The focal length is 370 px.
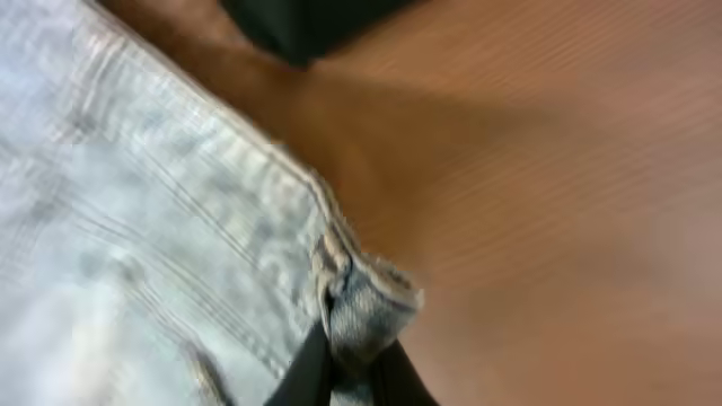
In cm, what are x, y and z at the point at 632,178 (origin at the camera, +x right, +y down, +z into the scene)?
(9.0, -0.8, 11.9)

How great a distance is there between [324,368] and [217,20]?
0.14m

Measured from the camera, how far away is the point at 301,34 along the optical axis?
0.11 metres

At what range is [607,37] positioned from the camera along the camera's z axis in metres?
0.11

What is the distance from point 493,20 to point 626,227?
82 millimetres

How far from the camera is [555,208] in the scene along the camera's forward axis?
12.7 centimetres

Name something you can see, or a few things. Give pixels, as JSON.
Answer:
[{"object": "shorts", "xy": [134, 226]}]

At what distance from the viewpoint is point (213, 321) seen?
0.554 feet

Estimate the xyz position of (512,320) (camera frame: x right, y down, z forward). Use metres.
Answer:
(0.059, 0.045, 0.138)

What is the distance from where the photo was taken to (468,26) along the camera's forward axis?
123 millimetres

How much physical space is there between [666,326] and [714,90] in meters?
0.08

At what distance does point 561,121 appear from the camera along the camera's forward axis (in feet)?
0.40

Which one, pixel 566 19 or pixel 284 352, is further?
pixel 284 352

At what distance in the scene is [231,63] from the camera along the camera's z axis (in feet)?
0.49

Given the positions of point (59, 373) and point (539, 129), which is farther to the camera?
point (59, 373)

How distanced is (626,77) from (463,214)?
0.220 ft

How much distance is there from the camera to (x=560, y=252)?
129mm

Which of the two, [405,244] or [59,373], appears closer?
[405,244]
